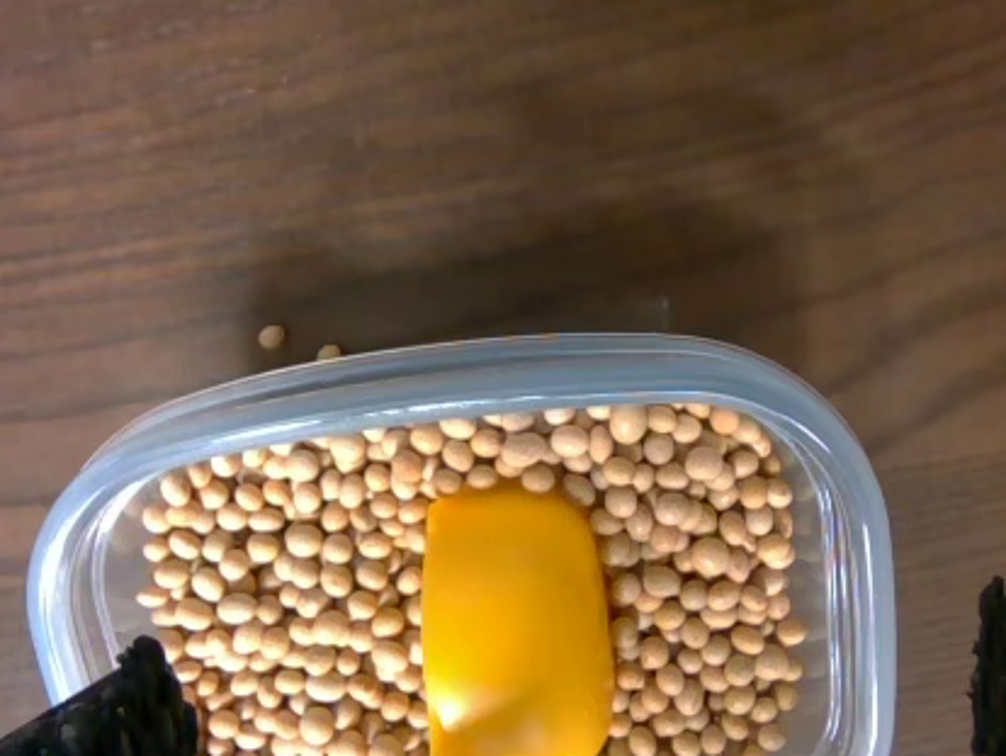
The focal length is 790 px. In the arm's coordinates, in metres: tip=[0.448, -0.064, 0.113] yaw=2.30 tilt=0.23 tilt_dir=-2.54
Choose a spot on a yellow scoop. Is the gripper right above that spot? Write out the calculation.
Yellow scoop: at (518, 655)
Spot straight below the gripper: (543, 517)
Gap right in the picture ≈ -0.004 m
Gap up in the picture ≈ -0.026 m
Picture right, in the arm's axes = (cos(yaw), sin(yaw)) = (cos(2.30), sin(2.30)) = (-0.666, 0.746)
Picture up, in the arm's axes = (-sin(yaw), cos(yaw)) = (-0.746, -0.666)
Move = gap right * picture right + gap up * picture up = -0.004 * (-0.666, 0.746) + (-0.026) * (-0.746, -0.666) = (0.022, 0.014) m
New position = tip + move = (0.448, -0.064) + (0.022, 0.014) = (0.470, -0.050) m
Length of the move = sqrt(0.022^2 + 0.014^2) = 0.026 m
Lined up (within 0.02 m)? 0.026 >= 0.02, so no
